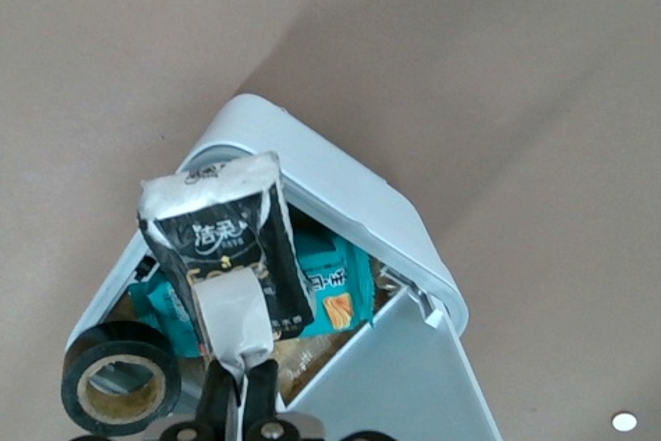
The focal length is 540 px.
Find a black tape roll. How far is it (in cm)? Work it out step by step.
Location: (122, 381)
Endpoints: (63, 378), (180, 378)
Size in the image = 180 − 63 = 117 px
Actual size ≈ 5.2 cm
Distance from the camera = focal length × actual size / size in the image = 540 × 5.2 / 117 = 24.0 cm
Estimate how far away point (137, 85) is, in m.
0.33
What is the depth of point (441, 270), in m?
0.25
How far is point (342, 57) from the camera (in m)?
0.31
